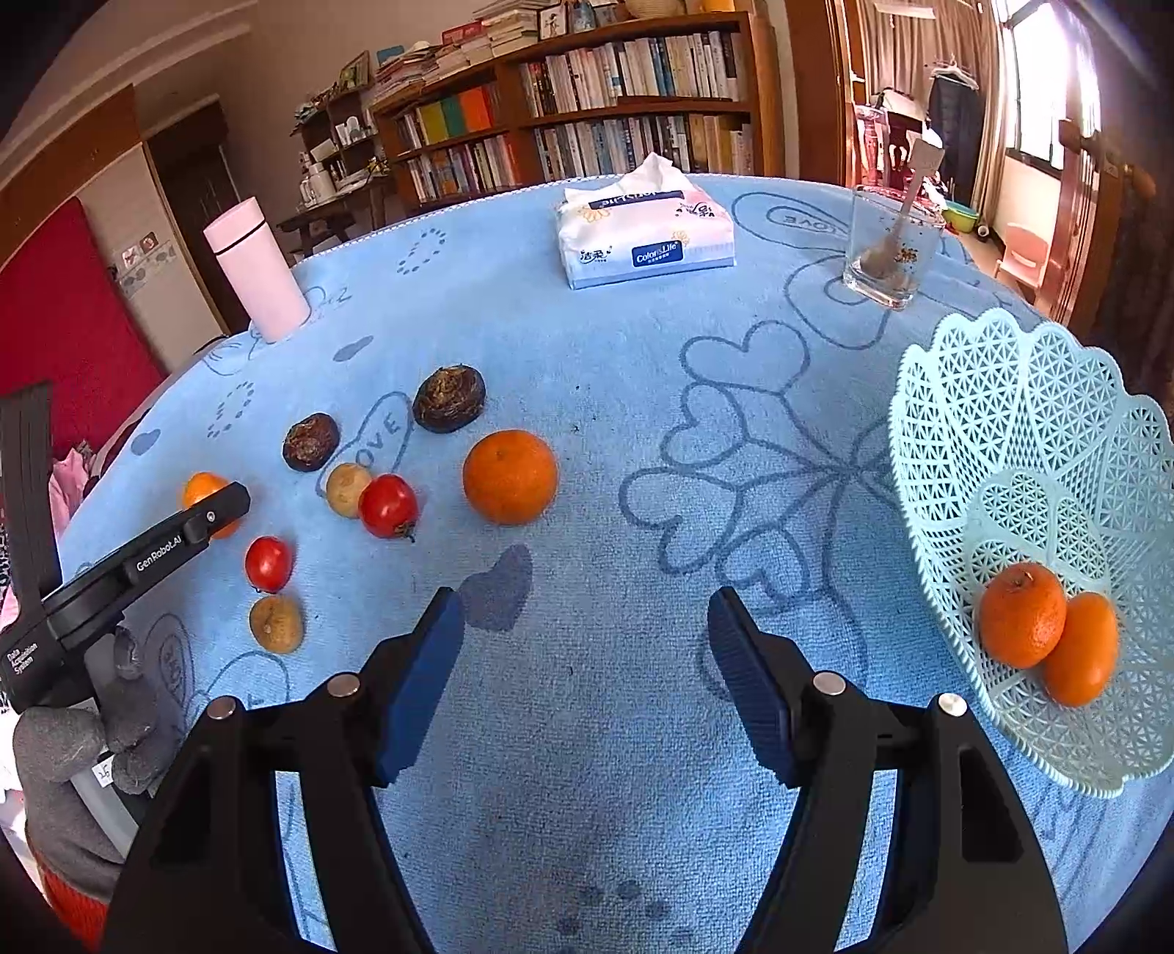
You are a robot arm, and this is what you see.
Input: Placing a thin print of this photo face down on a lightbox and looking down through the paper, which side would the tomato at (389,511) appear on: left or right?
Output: Right
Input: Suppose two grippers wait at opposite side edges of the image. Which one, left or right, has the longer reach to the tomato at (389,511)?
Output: Right
